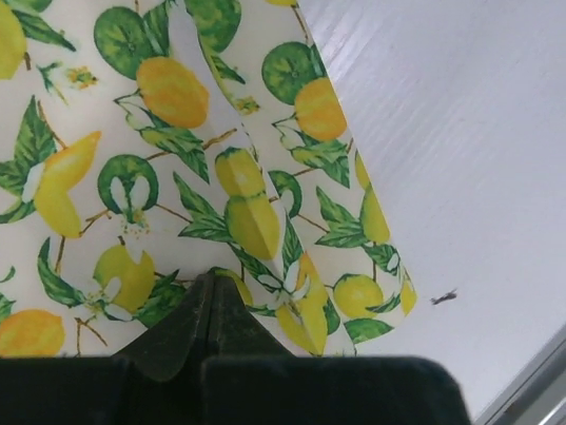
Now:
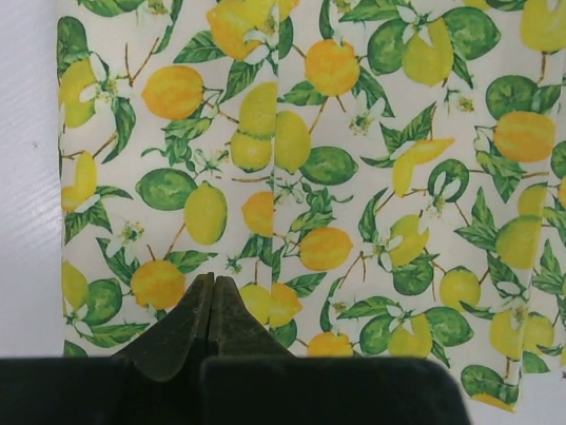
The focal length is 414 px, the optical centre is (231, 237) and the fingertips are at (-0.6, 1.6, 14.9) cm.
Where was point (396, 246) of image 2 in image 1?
[118, 290]
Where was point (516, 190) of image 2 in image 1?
[209, 165]
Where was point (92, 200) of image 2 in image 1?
out of view
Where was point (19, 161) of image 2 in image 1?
out of view
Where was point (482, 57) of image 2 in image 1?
out of view
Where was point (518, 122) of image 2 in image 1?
[157, 75]
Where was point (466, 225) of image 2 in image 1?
[188, 222]
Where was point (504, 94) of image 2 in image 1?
[118, 40]
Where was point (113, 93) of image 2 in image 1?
out of view
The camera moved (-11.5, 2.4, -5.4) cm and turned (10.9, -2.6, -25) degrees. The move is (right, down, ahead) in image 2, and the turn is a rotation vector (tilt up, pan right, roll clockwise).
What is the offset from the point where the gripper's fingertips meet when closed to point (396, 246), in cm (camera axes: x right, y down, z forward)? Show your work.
In image 1: (118, 290)
Lens distortion: small
With the camera's turn undone = (118, 290) rotated by (-10.9, 2.6, 25) degrees = (105, 318)
Disparity in x = 105 − 396 = -291 px
Pixels from centre = 105 − 231 = -126 px
Depth = (focal length × move right − pixels from centre × move ahead) ÷ disparity = (414 × (-11.5) − (-126) × (-5.4)) ÷ (-291) = (-4761 − 680.4) ÷ (-291) = -5441.4 ÷ (-291) = 18.7 cm
Right of the camera = (x − centre x) × depth ÷ focal length = (396 − 231) × 18.7 ÷ 414 = 7.5 cm
Down from the camera = (y − centre y) × depth ÷ focal length = (246 − 237) × 18.7 ÷ 414 = 0.4 cm
From the fingertips = (right, down, depth) − fingertips = (7.5, 0.4, 18.7) − (-0.6, 1.6, 14.9) = (8.1, -1.2, 3.8) cm
Is that point where the fingertips would close? no
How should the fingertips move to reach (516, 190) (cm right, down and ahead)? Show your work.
In image 1: (209, 165)
Lens distortion: small
With the camera's turn undone = (209, 165) rotated by (-10.9, 2.6, 25) degrees = (243, 244)
Disparity in x = 243 − 516 = -273 px
Pixels from centre = 243 − 231 = 12 px
Depth = (focal length × move right − pixels from centre × move ahead) ÷ disparity = (414 × (-11.5) − 12 × (-5.4)) ÷ (-273) = (-4761 − (-64.8)) ÷ (-273) = -4696.2 ÷ (-273) = 17.2 cm
Right of the camera ≈ 12.0 cm
Down from the camera ≈ -2.0 cm
From the fingertips = (right, down, depth) − fingertips = (12.0, -2.0, 17.2) − (-0.6, 1.6, 14.9) = (12.6, -3.6, 2.3) cm
Is that point where the fingertips would close? no
